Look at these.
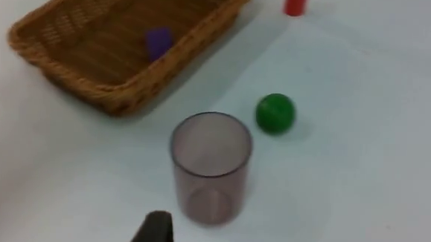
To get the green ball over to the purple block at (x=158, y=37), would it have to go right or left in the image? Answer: left
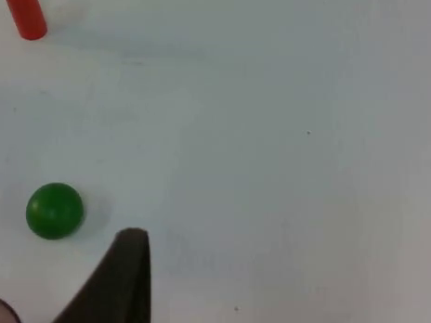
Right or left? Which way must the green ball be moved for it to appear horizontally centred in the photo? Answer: right
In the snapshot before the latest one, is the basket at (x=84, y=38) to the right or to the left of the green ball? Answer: left
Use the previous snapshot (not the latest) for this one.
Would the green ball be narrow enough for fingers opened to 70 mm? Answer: yes
